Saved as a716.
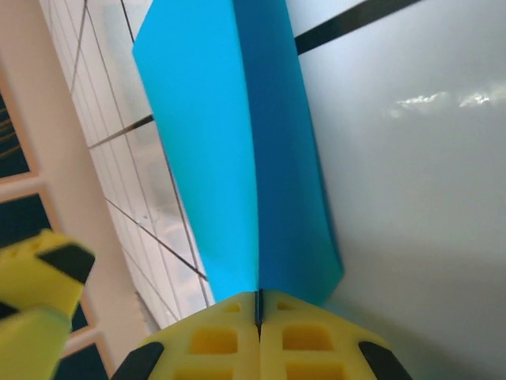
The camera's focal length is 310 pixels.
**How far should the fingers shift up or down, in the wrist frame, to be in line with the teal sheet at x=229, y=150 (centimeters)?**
Up 4.1 cm.

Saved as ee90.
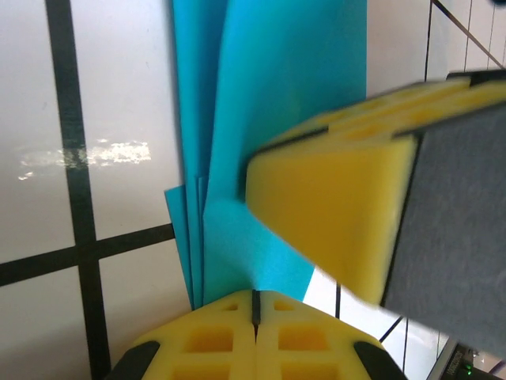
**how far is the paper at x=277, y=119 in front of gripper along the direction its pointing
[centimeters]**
Approx. 2.5 cm.

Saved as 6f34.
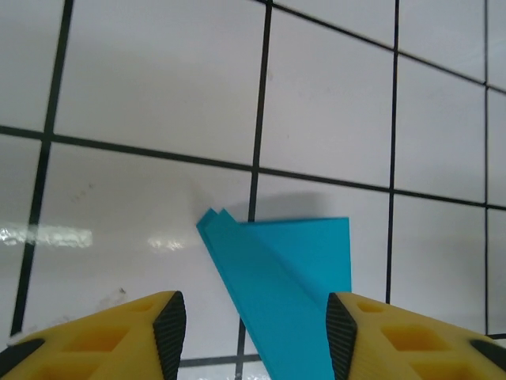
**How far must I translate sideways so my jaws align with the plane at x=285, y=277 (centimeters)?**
Right 1.5 cm.

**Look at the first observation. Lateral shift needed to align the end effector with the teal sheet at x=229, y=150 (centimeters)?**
Left 0.9 cm.

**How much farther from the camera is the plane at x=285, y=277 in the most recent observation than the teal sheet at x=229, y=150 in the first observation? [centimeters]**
6.5 cm.

